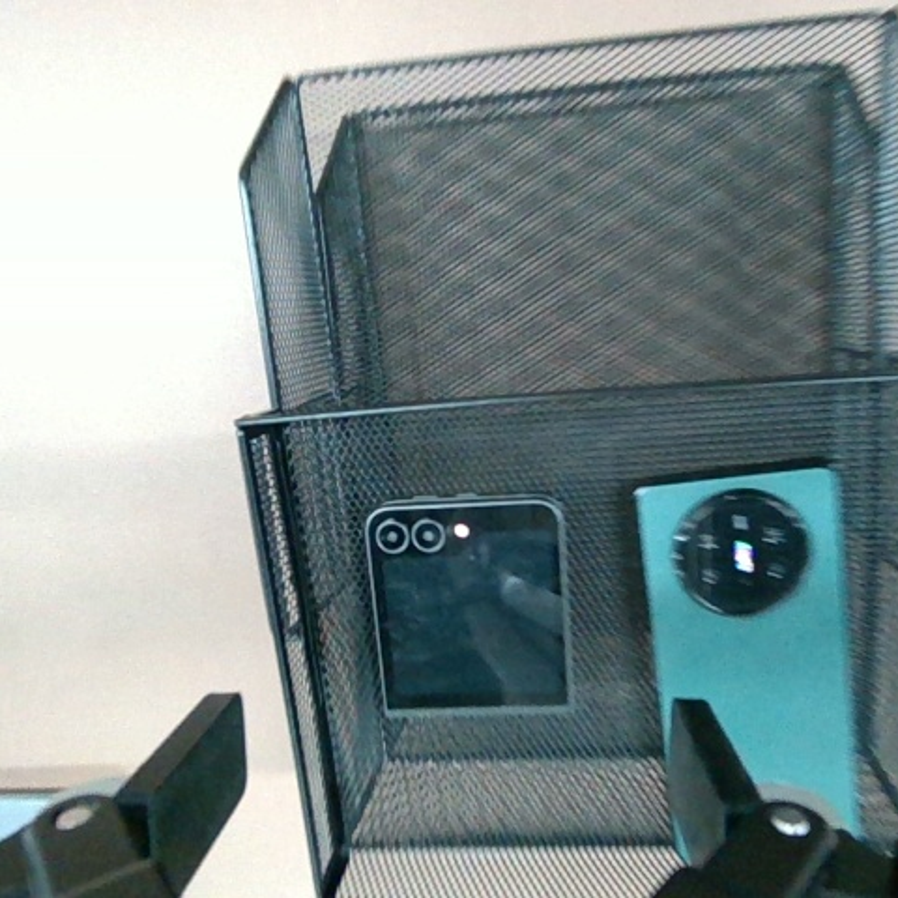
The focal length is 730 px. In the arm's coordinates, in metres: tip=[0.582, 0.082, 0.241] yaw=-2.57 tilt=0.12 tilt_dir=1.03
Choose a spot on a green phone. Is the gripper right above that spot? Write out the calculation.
Green phone: pixel (758, 638)
Spot straight below the gripper: (509, 569)
Error right in the image: about 0.088 m
Error up in the image: about -0.022 m
Image right, in the arm's axes = (cos(yaw), sin(yaw)) = (cos(-2.57), sin(-2.57)) = (-0.841, -0.541)
Image up, in the arm's axes = (-sin(yaw), cos(yaw)) = (0.541, -0.841)
Move = error right * image right + error up * image up = 0.088 * (-0.841, -0.541) + (-0.022) * (0.541, -0.841) = (-0.086, -0.029) m
New position = tip + move = (0.582, 0.082) + (-0.086, -0.029) = (0.496, 0.053) m
Distance to move = sqrt((-0.086)^2 + (-0.029)^2) = 0.091 m
Lined up (within 0.02 m)? 0.091 >= 0.02, so no
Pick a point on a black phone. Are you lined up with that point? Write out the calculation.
Black phone: pixel (470, 605)
Spot straight below the gripper: (509, 569)
Error right in the image: about -0.015 m
Error up in the image: about -0.014 m
Image right, in the arm's axes = (cos(yaw), sin(yaw)) = (cos(-2.57), sin(-2.57)) = (-0.841, -0.541)
Image up, in the arm's axes = (-sin(yaw), cos(yaw)) = (0.541, -0.841)
Move = error right * image right + error up * image up = -0.015 * (-0.841, -0.541) + (-0.014) * (0.541, -0.841) = (0.005, 0.020) m
New position = tip + move = (0.582, 0.082) + (0.005, 0.020) = (0.587, 0.102) m
Distance to move = sqrt(0.005^2 + 0.020^2) = 0.021 m
Lined up (within 0.02 m)? 0.021 >= 0.02, so no
